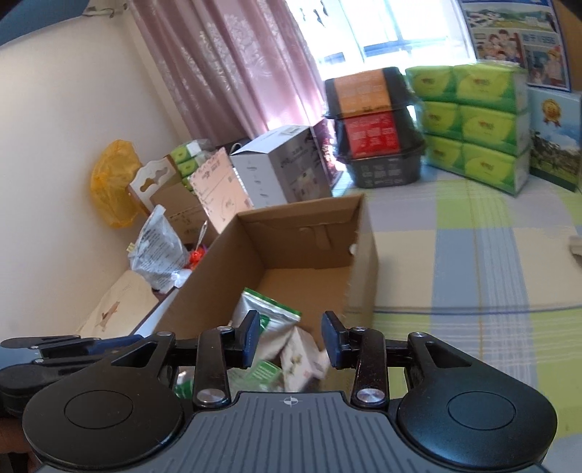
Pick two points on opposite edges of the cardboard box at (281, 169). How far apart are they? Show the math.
Actual size ≈ 17.8 cm
Endpoints: (243, 184), (320, 156)
Size in the image = √((320 - 243)² + (184 - 156)²) = 82 px
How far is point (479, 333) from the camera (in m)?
0.264
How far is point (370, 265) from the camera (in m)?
0.339
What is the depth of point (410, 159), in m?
0.509
